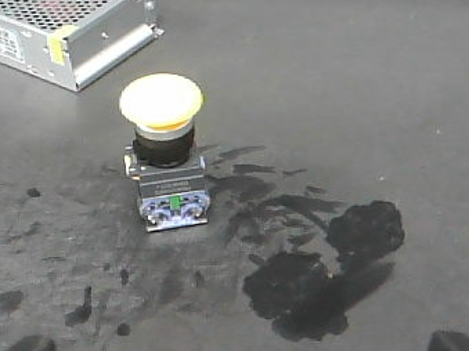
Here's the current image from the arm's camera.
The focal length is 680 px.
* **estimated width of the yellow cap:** 4 cm
